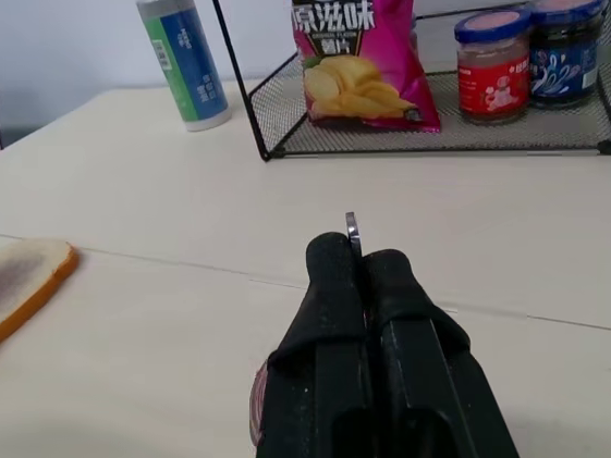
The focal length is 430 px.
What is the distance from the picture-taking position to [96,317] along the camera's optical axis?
0.940ft

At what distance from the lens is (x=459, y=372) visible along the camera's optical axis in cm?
6.4

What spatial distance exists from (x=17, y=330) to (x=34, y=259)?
0.223 ft

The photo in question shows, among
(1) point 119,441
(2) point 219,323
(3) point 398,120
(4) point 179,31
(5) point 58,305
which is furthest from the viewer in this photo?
(4) point 179,31

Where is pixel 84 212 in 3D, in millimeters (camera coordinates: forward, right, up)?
(416, -212, 15)

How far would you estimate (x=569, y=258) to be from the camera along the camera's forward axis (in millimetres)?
234

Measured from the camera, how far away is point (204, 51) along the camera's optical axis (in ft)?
1.582

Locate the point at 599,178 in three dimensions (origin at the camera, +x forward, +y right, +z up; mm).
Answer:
(281, 196, 33)

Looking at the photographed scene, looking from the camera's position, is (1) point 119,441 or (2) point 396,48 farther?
(2) point 396,48

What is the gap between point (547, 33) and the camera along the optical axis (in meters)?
0.334

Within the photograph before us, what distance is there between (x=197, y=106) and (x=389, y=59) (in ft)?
0.827

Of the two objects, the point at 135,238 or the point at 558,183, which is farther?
the point at 135,238

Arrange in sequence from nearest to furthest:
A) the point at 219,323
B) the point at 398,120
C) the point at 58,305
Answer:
the point at 219,323
the point at 58,305
the point at 398,120

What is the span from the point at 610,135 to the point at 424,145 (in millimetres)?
137

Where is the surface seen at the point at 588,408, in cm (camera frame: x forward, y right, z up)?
(16.9, 11.5, -7.3)

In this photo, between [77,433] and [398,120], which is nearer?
[77,433]

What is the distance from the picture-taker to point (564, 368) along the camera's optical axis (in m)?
0.185

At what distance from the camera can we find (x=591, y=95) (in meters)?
0.371

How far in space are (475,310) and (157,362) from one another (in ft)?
0.578

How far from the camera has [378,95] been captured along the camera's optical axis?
36.6 cm

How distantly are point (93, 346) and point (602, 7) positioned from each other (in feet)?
1.409

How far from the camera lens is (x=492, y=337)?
0.674 feet

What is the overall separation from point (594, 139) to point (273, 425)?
35.3 centimetres
